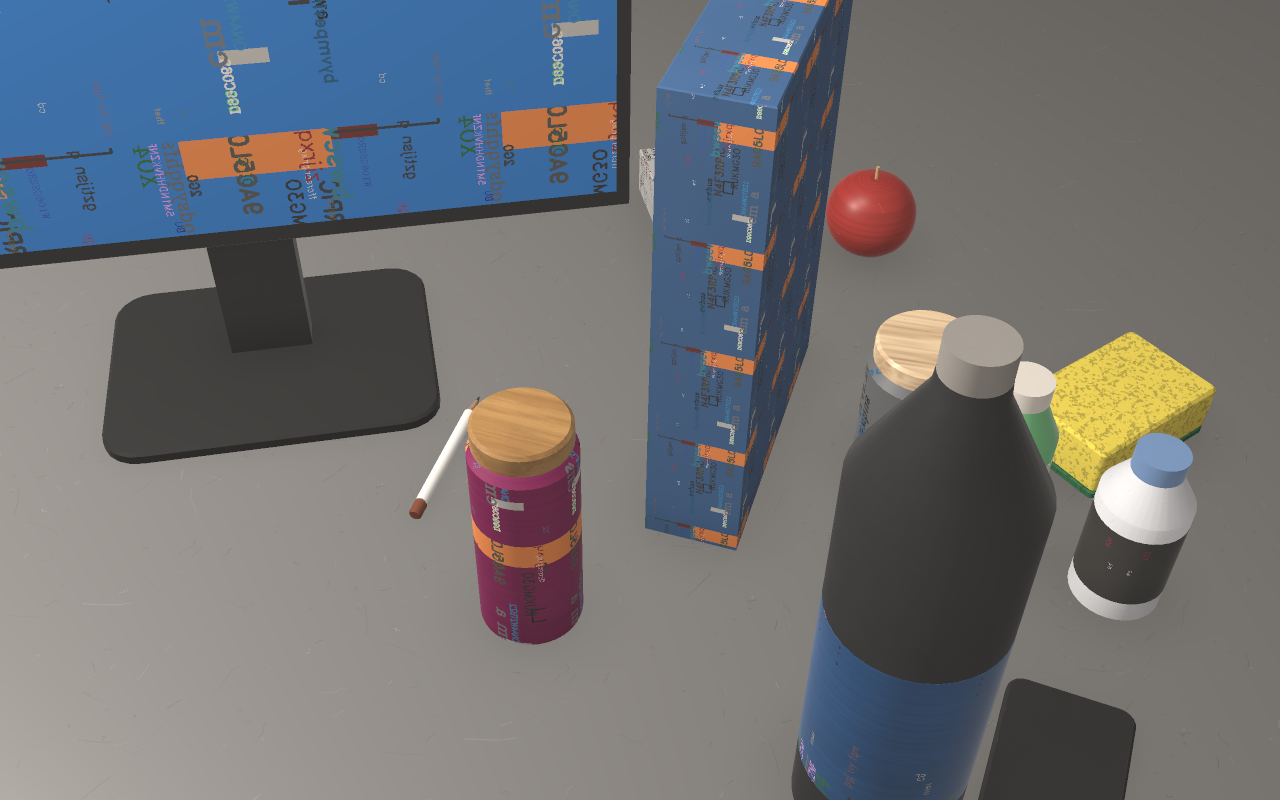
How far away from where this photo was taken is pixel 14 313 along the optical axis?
39.63 inches

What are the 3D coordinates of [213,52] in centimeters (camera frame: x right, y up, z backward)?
(-24.7, 20.1, -80.1)

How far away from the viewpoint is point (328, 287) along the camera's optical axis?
101.8 cm

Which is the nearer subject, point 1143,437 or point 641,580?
point 1143,437

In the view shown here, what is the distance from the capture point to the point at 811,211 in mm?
840

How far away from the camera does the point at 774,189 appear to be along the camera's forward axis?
0.68m

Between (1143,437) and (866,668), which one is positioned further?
(1143,437)

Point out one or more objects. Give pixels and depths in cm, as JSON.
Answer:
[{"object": "pen", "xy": [442, 464], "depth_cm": 89.0}, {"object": "bottle", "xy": [925, 580], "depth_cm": 55.0}]

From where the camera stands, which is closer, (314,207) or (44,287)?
(314,207)

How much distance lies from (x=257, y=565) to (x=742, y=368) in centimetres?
32.1

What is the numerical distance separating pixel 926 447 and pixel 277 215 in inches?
19.95

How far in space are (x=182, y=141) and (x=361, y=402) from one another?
8.01 inches

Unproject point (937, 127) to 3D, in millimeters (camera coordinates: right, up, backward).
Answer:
(260, 238, -1211)

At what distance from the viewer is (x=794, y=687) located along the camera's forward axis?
778mm

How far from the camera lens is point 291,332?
0.96 meters

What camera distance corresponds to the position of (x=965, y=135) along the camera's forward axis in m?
1.20

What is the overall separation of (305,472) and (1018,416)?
0.51 metres

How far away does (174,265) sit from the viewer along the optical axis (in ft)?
3.45
